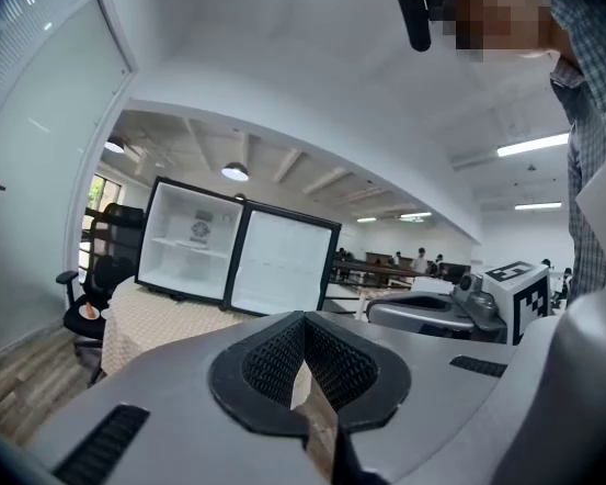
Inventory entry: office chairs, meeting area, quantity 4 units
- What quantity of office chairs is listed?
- 4 units
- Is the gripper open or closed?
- The gripper looks closed, with its finger tips meeting at the far end.
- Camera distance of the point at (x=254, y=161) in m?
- approx. 4.4 metres
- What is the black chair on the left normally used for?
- It is normally used for sitting on.
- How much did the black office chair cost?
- Can't tell from the photo.
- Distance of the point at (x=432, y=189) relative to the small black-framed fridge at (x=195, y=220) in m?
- approx. 3.4 metres
